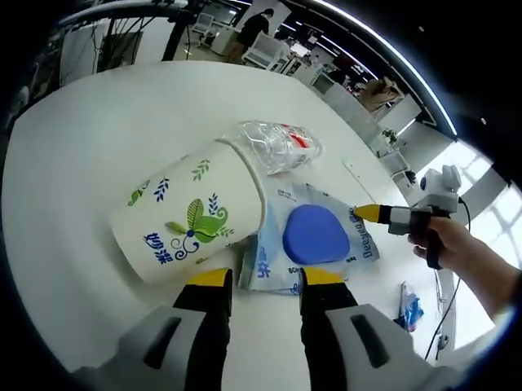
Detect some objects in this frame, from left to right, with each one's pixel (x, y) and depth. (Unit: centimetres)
white paper cup: [212, 199], 8.2 cm
white office chair: [266, 51], 201.4 cm
blue and white packet: [267, 266], 13.3 cm
clear plastic bottle: [275, 147], 16.6 cm

